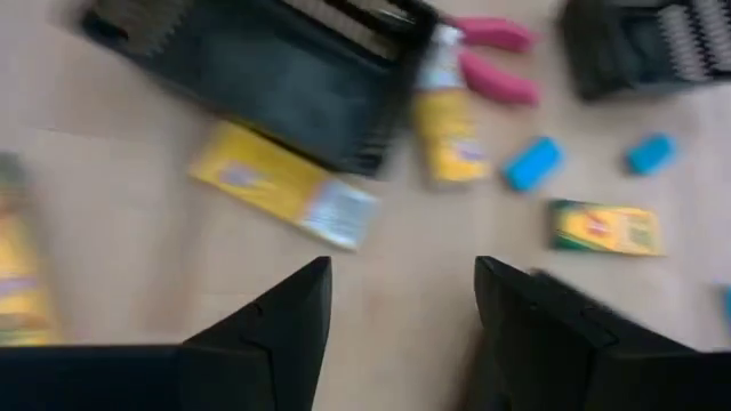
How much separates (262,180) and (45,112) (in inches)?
4.51

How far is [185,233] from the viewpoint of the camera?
202 mm

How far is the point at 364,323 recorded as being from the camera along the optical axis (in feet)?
0.73

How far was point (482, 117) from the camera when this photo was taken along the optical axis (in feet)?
0.91

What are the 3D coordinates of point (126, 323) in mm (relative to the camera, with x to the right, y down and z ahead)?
(-123, 59, 185)

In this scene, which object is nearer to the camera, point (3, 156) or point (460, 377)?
point (3, 156)

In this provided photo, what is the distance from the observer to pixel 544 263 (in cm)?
27.0

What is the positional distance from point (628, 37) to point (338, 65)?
0.725 ft

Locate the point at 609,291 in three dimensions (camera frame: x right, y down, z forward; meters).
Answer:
(0.184, 0.065, 0.283)

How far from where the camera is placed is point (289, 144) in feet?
0.69

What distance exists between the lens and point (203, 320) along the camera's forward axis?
0.644 ft

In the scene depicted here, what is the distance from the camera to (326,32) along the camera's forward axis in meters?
0.24

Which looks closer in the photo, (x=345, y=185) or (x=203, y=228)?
(x=203, y=228)

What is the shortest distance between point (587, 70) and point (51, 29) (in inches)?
14.12

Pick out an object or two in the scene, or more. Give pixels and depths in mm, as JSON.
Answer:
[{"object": "yellow box", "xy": [286, 182], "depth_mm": 220}]

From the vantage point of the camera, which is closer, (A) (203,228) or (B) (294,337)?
(B) (294,337)

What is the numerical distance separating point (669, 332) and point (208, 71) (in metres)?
0.39

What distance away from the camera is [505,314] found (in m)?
0.09
